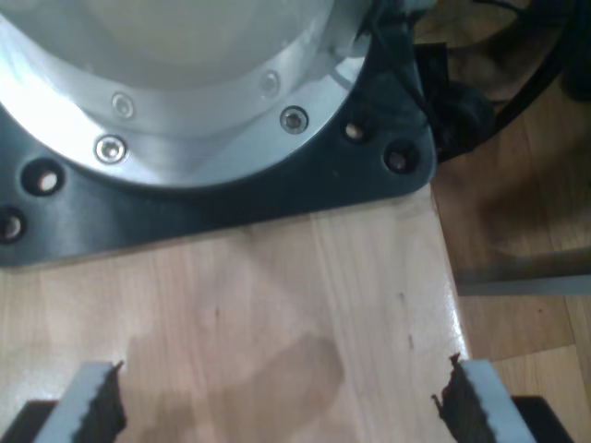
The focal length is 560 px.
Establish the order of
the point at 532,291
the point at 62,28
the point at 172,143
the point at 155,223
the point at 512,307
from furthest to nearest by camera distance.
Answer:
the point at 512,307, the point at 532,291, the point at 155,223, the point at 172,143, the point at 62,28

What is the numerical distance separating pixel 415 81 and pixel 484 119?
2.5cm

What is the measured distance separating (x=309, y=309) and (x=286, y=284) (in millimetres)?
11

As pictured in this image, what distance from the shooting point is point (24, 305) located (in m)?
0.170

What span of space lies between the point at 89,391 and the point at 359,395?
0.093m

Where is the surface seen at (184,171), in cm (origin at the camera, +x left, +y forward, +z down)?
(3.1, 15.8, -1.5)

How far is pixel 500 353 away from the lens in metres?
0.972

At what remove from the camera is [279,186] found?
0.533 feet

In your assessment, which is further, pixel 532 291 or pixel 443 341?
pixel 532 291

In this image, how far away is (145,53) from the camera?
0.290 feet

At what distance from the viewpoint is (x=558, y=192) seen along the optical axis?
1.018m

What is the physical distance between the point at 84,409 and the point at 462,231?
0.941 m

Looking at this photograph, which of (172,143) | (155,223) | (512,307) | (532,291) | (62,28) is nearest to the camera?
(62,28)

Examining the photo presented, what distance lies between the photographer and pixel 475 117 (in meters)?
0.181

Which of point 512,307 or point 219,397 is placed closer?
point 219,397

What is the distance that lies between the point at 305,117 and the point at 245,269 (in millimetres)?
54

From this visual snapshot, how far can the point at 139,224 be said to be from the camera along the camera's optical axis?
0.171 m

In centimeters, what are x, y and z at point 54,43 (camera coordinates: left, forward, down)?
(3.9, 9.0, -2.9)

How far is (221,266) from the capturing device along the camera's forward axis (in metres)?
0.179

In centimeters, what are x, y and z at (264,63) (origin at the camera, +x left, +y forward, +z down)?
(0.6, 10.1, -2.9)

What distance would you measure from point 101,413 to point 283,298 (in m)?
0.076

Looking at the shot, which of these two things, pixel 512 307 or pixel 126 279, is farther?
pixel 512 307

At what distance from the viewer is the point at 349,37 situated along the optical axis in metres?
0.122
